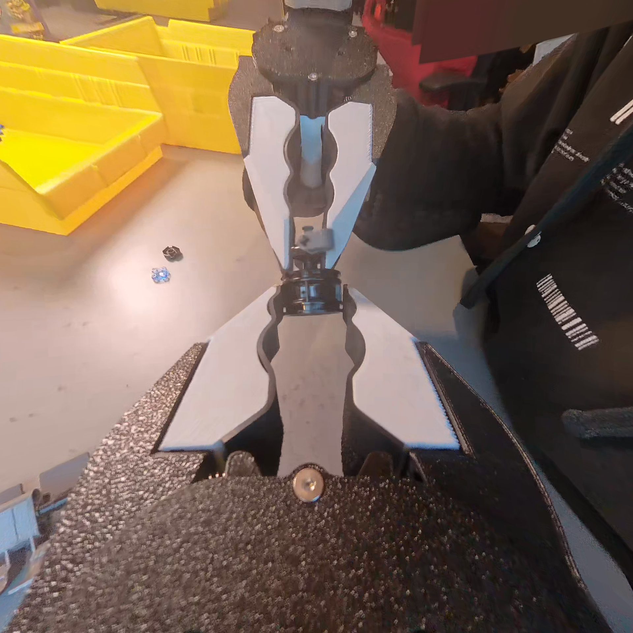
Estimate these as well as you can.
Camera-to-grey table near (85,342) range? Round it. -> Around 20 cm.
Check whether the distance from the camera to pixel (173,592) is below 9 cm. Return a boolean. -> True
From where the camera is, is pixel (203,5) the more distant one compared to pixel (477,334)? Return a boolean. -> True
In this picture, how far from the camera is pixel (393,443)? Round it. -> Around 6 cm.
